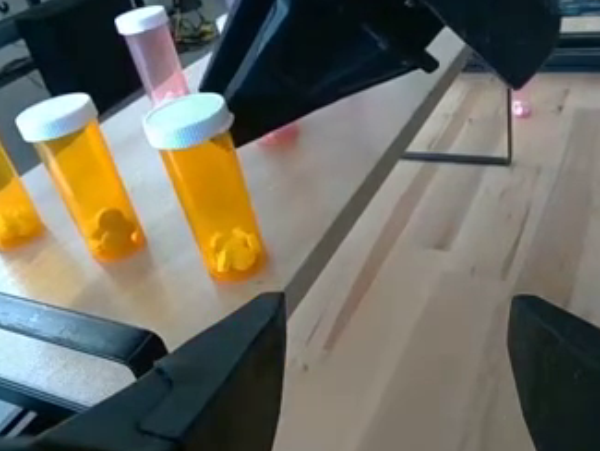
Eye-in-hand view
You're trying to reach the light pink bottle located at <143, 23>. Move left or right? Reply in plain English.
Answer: To line up with the light pink bottle located at <143, 23>, the gripper must shift left.
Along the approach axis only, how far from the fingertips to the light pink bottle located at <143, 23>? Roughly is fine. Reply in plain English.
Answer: The approach-axis offset between the TCP and the light pink bottle located at <143, 23> is 23 cm.
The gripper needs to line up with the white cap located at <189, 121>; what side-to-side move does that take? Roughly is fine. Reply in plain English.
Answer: With respect to the gripper tips, the lateral displacement of the white cap located at <189, 121> is 6 cm to the left.
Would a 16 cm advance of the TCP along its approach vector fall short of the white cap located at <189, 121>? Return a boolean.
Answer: false
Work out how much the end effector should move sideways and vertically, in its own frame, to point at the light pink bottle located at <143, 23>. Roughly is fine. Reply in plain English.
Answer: To center the light pink bottle located at <143, 23> on the tool axis, the gripper moves 12 cm to the left and 5 cm up.
